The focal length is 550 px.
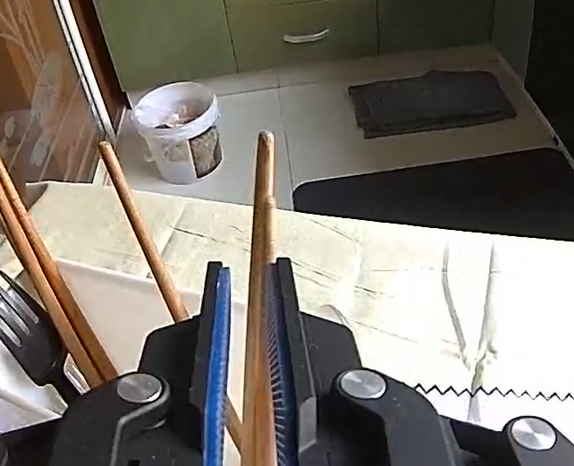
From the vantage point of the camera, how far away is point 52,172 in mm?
1255

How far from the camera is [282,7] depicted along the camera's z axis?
1587 mm

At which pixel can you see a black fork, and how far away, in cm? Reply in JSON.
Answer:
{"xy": [18, 317], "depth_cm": 20.3}

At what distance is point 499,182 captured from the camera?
1385 millimetres

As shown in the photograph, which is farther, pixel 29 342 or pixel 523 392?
pixel 523 392

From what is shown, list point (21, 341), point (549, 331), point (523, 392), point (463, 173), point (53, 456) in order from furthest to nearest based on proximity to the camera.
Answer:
point (463, 173) > point (549, 331) > point (523, 392) > point (21, 341) > point (53, 456)

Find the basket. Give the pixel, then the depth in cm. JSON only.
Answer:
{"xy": [103, 286], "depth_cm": 21.1}

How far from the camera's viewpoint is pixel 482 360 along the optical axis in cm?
33.0

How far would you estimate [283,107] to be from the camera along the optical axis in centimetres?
174.5

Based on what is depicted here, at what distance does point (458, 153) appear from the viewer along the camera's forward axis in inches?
58.97

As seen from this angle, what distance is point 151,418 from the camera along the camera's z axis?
78mm

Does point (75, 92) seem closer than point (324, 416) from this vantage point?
No

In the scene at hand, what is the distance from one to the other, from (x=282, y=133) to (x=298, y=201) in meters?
0.31

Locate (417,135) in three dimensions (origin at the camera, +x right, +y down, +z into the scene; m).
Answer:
(0.388, -0.278, 1.576)

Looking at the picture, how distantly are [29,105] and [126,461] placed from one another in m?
1.26

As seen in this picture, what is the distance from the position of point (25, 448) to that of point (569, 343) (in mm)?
342

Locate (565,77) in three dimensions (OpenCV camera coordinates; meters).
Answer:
(0.730, -0.374, 1.258)

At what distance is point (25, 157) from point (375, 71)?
1172 millimetres

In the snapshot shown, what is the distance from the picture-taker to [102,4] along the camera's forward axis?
1519 millimetres

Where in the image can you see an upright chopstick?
(263, 221)
